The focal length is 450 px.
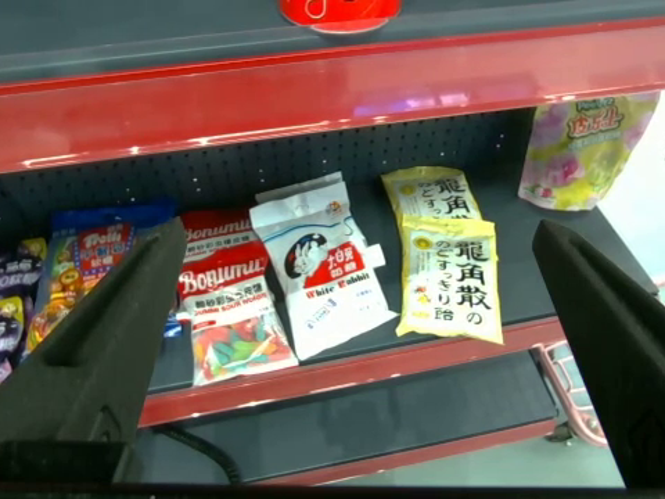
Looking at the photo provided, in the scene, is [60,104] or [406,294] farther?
[406,294]

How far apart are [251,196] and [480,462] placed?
72.0 cm

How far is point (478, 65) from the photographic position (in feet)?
0.811

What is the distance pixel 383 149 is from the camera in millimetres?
700

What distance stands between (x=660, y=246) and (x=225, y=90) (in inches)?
52.86

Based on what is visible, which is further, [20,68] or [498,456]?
[498,456]

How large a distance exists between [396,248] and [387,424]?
42.4 cm

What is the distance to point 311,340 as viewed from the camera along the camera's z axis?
57.0 centimetres

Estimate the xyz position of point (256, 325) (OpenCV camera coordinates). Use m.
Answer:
(-0.093, 0.094, 0.568)

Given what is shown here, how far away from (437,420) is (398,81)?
32.09 inches

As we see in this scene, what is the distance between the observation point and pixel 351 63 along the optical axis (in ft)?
0.757

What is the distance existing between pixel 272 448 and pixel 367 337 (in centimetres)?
43.0

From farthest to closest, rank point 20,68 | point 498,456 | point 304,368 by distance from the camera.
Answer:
point 498,456 → point 304,368 → point 20,68

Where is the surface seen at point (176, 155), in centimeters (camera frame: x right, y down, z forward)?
(-21.5, -12.8, 63.1)

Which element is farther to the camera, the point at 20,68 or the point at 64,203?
the point at 64,203

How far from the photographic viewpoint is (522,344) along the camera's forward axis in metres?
0.633

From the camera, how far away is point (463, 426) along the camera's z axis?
909 mm

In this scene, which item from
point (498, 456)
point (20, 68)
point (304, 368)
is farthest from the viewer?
point (498, 456)

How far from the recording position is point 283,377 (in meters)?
0.560

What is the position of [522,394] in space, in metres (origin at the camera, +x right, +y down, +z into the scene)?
(0.389, 0.297, 0.945)

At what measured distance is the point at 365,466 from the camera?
878mm

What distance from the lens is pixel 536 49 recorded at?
0.825ft

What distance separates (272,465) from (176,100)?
797mm
